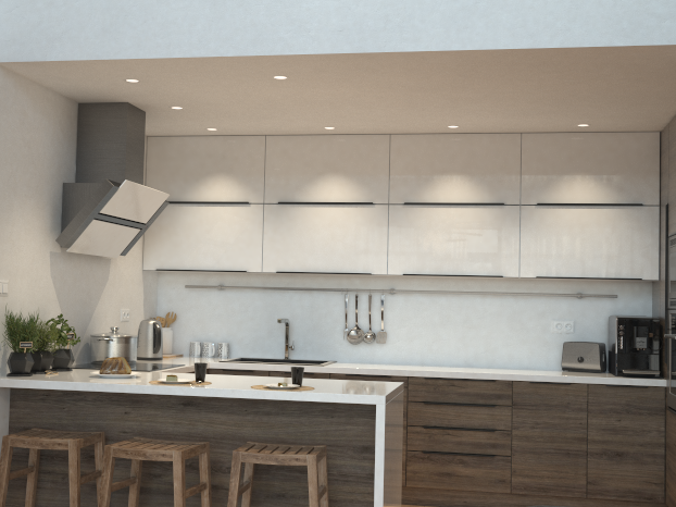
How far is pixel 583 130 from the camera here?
620cm

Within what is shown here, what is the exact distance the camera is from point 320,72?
4.79 metres

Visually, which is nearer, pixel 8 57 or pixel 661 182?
pixel 8 57

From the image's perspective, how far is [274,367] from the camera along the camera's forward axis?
20.4 ft

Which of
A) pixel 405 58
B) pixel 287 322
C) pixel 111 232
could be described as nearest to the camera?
pixel 405 58

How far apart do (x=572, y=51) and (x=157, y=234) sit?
3.41 m

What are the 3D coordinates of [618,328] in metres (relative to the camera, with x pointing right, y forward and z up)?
(1.74, 6.01, -0.46)

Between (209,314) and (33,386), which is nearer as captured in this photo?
(33,386)

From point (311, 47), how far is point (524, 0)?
3.20 feet

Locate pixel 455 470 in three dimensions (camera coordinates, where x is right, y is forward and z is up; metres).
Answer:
(0.73, 6.02, -1.35)

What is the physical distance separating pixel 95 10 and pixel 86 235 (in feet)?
4.50

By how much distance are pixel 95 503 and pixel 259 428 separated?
0.92 meters

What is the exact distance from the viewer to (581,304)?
6512 mm

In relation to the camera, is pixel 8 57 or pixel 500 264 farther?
pixel 500 264

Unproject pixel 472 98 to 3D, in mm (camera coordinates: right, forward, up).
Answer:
(738, 5327, 853)

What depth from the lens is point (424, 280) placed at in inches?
264

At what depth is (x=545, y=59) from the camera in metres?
4.46

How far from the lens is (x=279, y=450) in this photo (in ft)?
14.1

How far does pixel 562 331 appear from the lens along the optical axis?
21.4 ft

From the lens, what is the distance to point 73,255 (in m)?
5.63

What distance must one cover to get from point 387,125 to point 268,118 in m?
0.77

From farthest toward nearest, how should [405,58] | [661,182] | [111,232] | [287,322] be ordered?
[287,322] > [661,182] > [111,232] > [405,58]

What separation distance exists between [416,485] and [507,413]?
2.37ft
